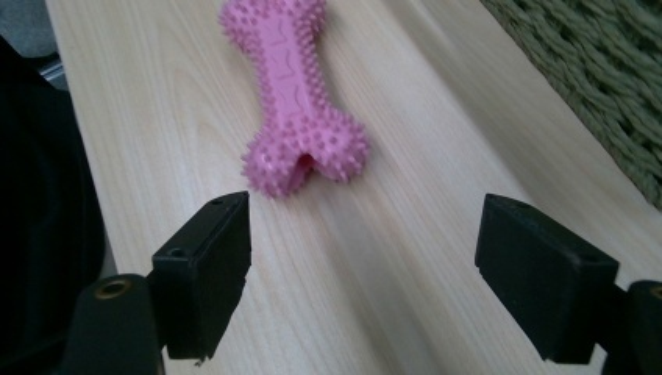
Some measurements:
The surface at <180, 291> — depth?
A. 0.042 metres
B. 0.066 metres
B
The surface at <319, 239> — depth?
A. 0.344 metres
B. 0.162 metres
B
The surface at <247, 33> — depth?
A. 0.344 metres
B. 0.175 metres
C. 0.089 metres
B
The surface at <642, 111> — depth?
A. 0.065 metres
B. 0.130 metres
B
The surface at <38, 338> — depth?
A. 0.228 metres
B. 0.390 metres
A
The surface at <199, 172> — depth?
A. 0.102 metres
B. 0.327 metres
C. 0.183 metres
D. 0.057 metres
C
